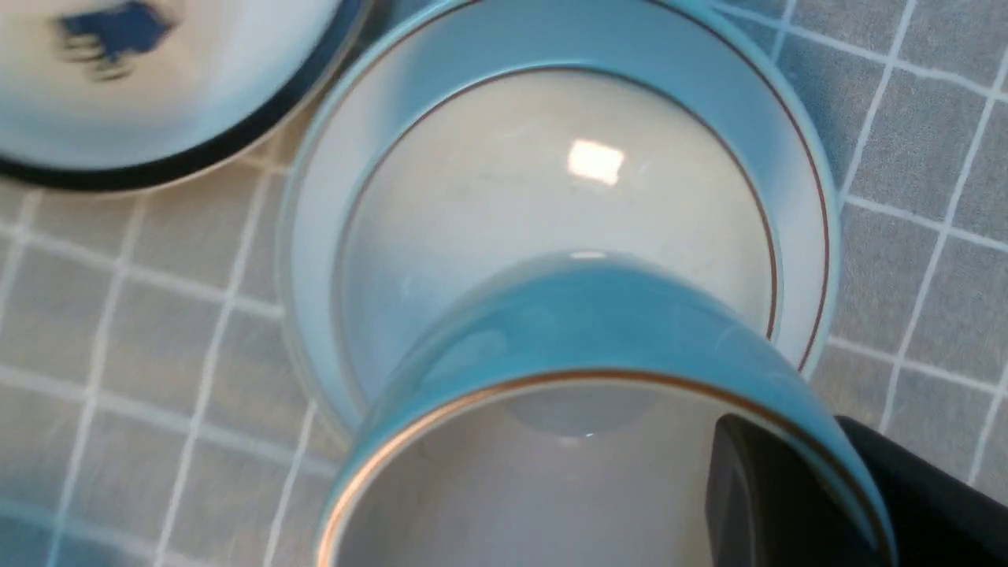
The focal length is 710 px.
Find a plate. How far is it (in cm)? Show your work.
Position in the image: (421, 207)
Edge pixels: (280, 232), (825, 163)
Span in the image = √((825 − 280)² + (232 − 163)²) = 549 px
Actual span ≈ 17.7 cm
Depth = focal length × actual span ÷ span in the image = 710 × 17.7 ÷ 549 = 22.9 cm
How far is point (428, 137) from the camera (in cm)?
23.7
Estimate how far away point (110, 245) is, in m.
0.25
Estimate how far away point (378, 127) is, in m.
0.23
